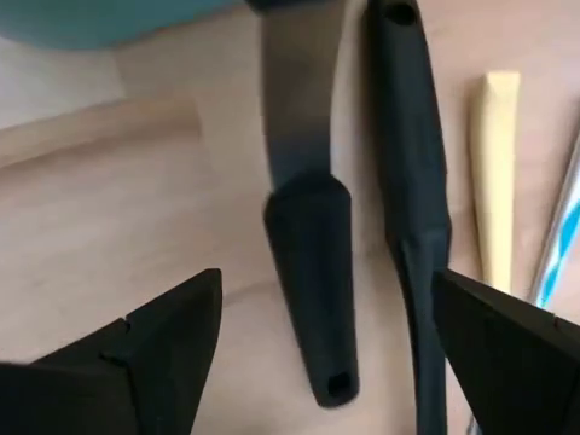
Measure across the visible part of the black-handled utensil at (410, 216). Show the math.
True size ≈ 2.6 cm
Edge pixels: (385, 219), (447, 213)
Apparent size = √((447 - 385)² + (219 - 213)²) = 62 px
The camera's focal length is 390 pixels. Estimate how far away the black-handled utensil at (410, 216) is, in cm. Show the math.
Depth = focal length · true size / apparent size = 390 · 2.6 / 62 = 16.4 cm
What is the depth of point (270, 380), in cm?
18.5
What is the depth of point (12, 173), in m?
0.15
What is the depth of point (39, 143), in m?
0.15
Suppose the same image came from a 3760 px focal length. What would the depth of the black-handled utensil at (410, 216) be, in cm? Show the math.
Depth = focal length · true size / apparent size = 3760 · 2.6 / 62 = 157.7 cm
